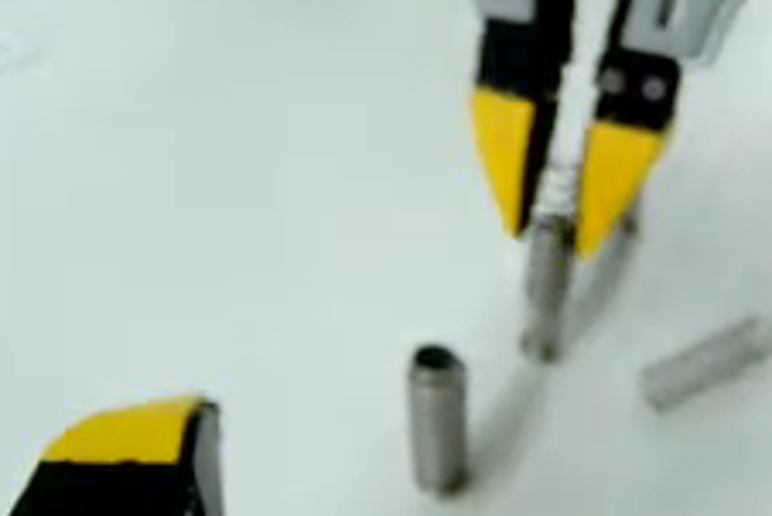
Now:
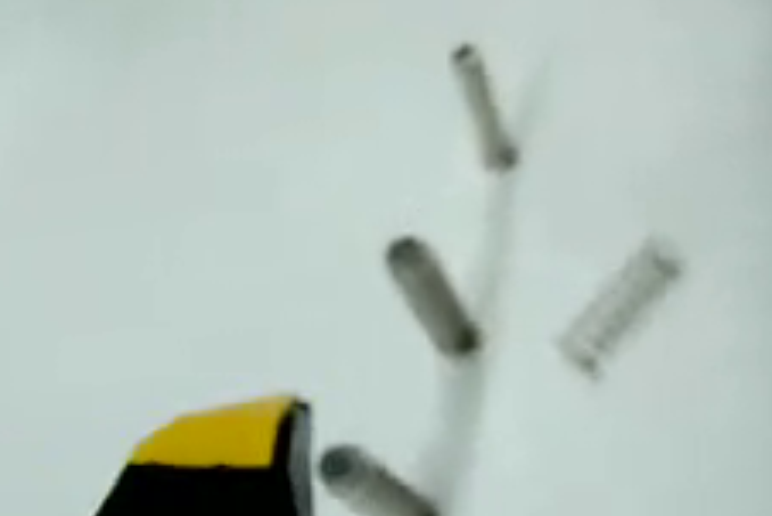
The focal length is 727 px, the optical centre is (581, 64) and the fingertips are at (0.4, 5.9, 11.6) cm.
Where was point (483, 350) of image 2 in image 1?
[559, 368]
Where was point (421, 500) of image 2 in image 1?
[464, 461]
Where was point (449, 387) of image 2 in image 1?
[520, 384]
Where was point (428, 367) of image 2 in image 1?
[510, 358]
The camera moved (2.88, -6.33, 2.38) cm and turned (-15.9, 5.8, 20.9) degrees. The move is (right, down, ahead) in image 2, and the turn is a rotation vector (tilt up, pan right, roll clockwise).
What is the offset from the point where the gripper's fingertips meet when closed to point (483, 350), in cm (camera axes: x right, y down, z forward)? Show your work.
In image 1: (559, 368)
Lens distortion: large, but it has little effect on this depth
With the camera's turn undone = (559, 368) rotated by (15.9, -5.8, -20.9) degrees = (558, 156)
Parallax in y = 156 - 350 = -194 px
Pixels from centre = 156 - 64 = 92 px
Depth = (focal length * move down - pixels from centre * move ahead) / parallax = (727 * (-6.33) - 92 * 2.38) / (-194) = (-4601.91 - 218.96) / (-194) = -4820.87 / (-194) = 24.8 cm
Right of the camera ~ -3.6 cm
Down from the camera ~ 10.4 cm
From the fingertips = (right, down, depth) - fingertips = (-3.6, 10.4, 24.8) - (0.4, 5.9, 11.6) = (-4.0, 4.5, 13.2) cm
Is that point where the fingertips would close? no
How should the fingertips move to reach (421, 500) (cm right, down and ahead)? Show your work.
In image 1: (464, 461)
Lens distortion: too large to triangulate
Depth by eye ~ 19.1 cm
Right of the camera ~ -4.9 cm
Down from the camera ~ 13.4 cm
From the fingertips = (right, down, depth) - fingertips = (-4.9, 13.4, 19.1) - (0.4, 5.9, 11.6) = (-5.3, 7.5, 7.5) cm
Is that point where the fingertips would close? no
